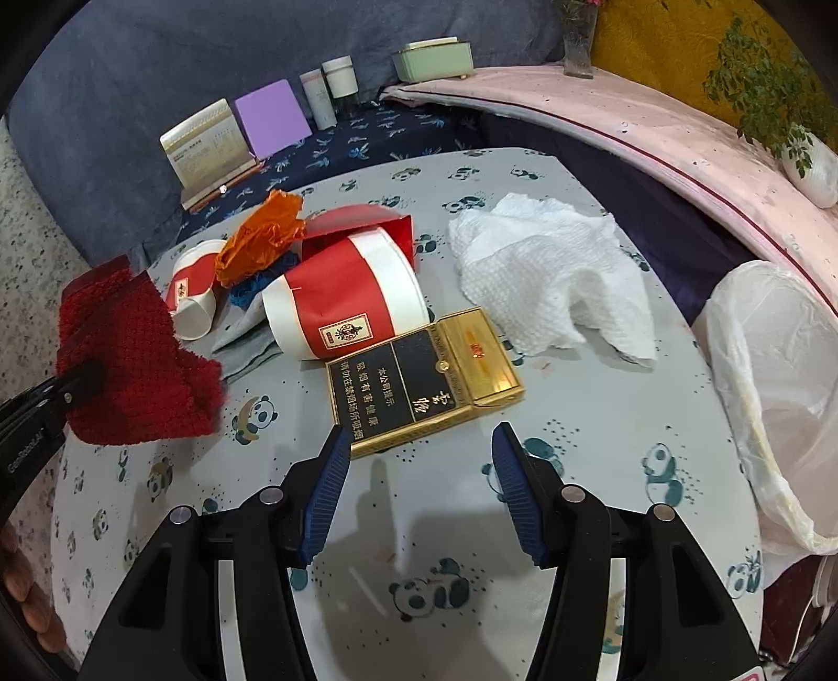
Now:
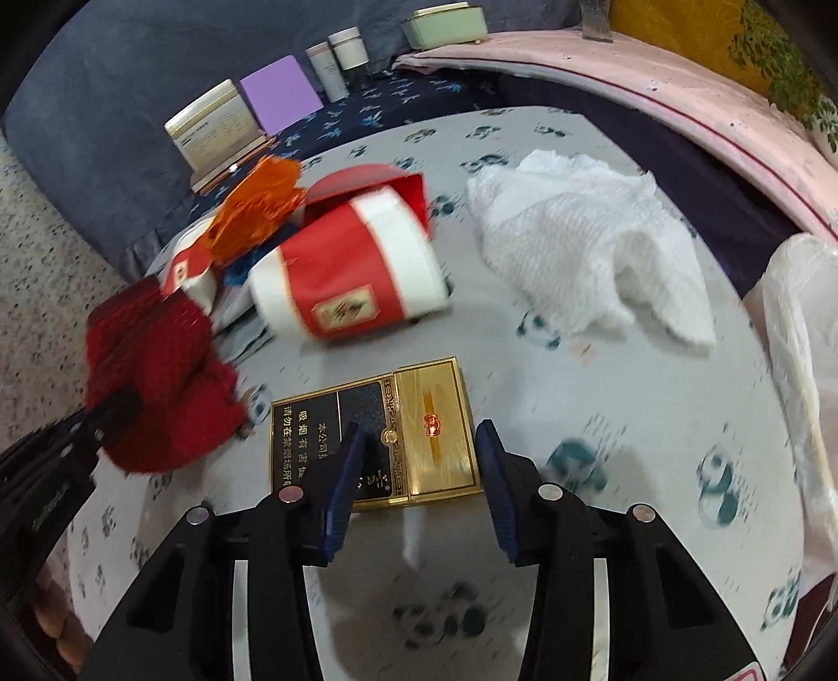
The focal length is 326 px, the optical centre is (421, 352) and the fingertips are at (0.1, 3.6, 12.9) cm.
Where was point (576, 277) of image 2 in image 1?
[537, 308]
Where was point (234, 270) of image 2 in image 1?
[236, 291]
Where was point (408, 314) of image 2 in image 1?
[397, 336]
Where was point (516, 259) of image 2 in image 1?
[490, 291]
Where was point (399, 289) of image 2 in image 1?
[390, 316]
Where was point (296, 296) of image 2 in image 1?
[302, 319]
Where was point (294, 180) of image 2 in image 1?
[296, 212]
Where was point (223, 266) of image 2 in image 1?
[227, 287]
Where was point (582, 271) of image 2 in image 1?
[542, 302]
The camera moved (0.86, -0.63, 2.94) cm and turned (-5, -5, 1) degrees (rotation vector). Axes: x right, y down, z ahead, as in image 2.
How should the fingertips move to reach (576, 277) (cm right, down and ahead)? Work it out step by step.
Same point in image 1: (537, 308)
Lens distortion: too large to triangulate
Depth by eye ≈ 11.2 cm
Right of the camera ≈ 5.9 cm
Down from the camera ≈ -2.8 cm
Offset = (right, down, depth) − fingertips = (5.9, -2.8, 11.2) − (0.1, 3.6, 12.9) = (5.8, -6.4, -1.7) cm
Between the fingers? no
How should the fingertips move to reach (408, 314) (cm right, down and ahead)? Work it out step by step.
Same point in image 1: (397, 336)
Lens distortion: small
Corrected for the turn = (397, 336) rotated by (5, 5, -1) degrees = (425, 308)
Disparity in x = 425 − 408 = 17 px
Pixels from centre = 425 − 421 = 4 px
Depth = (focal length × move right − pixels from centre × move ahead) / disparity = (326 × 0.86 − 4 × 2.94) / 17 = (280.36 − 11.76) / 17 = 268.6 / 17 = 15.8 cm
Right of the camera = (x − centre x) × depth / focal length = (408 − 421) × 15.8 / 326 = -0.6 cm
Down from the camera = (y − centre y) × depth / focal length = (314 − 352) × 15.8 / 326 = -1.8 cm
Offset = (right, down, depth) − fingertips = (-0.6, -1.8, 15.8) − (0.1, 3.6, 12.9) = (-0.7, -5.4, 2.9) cm
Between the fingers? no
